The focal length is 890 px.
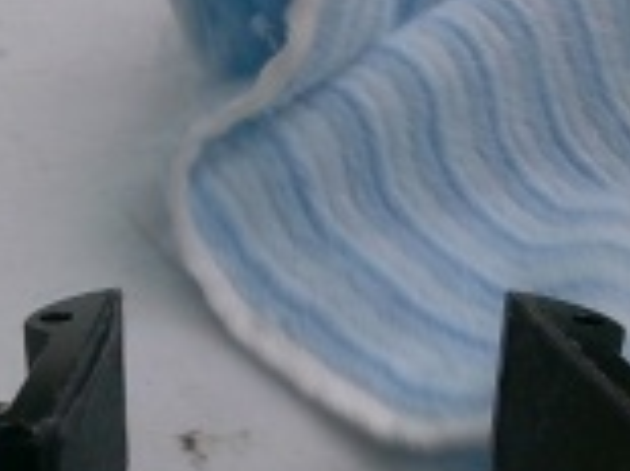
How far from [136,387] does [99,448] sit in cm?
6.9

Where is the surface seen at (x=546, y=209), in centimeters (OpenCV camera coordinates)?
(4.8, -0.5, 19.1)

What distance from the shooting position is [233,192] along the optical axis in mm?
174

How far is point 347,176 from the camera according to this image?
0.578 ft

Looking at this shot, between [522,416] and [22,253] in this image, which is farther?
[22,253]

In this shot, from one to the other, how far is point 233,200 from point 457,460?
65 mm

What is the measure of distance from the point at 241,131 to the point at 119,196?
0.032 metres

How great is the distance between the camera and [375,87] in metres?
0.179

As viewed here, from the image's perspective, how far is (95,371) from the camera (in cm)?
8.6

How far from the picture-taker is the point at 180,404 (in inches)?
6.10

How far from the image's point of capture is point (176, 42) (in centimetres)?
23.2

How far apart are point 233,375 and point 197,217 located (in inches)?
1.31

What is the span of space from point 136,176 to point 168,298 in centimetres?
3.4

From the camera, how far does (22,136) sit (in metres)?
0.191

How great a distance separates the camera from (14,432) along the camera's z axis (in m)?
0.071

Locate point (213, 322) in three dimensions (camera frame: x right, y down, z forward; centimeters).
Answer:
(-2.0, 1.7, 17.0)

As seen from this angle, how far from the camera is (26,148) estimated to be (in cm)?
18.8

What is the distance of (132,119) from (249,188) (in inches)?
1.82

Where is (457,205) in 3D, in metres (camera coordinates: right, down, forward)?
(0.028, -0.006, 0.183)
